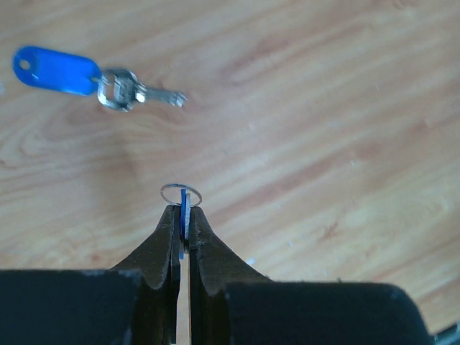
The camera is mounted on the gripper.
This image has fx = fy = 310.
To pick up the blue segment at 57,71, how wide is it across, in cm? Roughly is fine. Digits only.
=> 2
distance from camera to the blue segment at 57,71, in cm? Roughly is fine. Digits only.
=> 18
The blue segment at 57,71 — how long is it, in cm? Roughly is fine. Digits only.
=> 5
